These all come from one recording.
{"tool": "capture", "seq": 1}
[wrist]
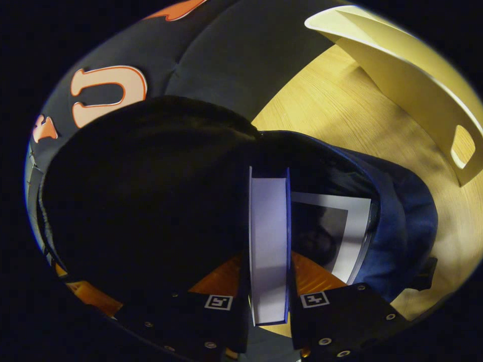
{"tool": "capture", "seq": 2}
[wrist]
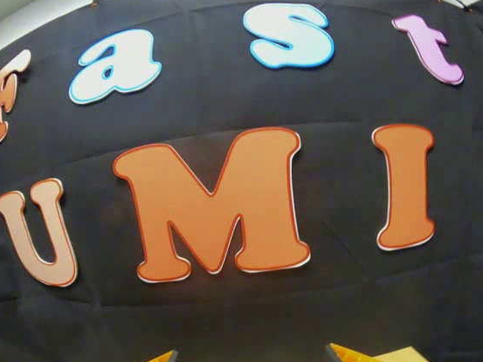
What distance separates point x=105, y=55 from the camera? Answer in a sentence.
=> In camera coordinates, point x=105, y=55 has a depth of 51.0 cm.
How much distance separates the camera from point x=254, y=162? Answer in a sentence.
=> From the lens, point x=254, y=162 is about 47.8 cm away.
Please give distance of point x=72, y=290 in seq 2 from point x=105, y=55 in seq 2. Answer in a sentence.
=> Between point x=72, y=290 in seq 2 and point x=105, y=55 in seq 2, the distance is 62.5 cm.
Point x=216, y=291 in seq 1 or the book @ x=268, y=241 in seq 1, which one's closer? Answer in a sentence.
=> For the book @ x=268, y=241 in seq 1 versus point x=216, y=291 in seq 1, closer to the camera is point x=216, y=291 in seq 1.
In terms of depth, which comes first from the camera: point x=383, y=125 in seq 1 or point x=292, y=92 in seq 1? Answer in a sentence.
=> Of point x=383, y=125 in seq 1 and point x=292, y=92 in seq 1, the camera is closer to point x=383, y=125 in seq 1.
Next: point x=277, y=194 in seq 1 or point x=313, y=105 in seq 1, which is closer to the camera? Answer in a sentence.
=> In the depth comparison of point x=277, y=194 in seq 1 and point x=313, y=105 in seq 1, the closer one is point x=277, y=194 in seq 1.
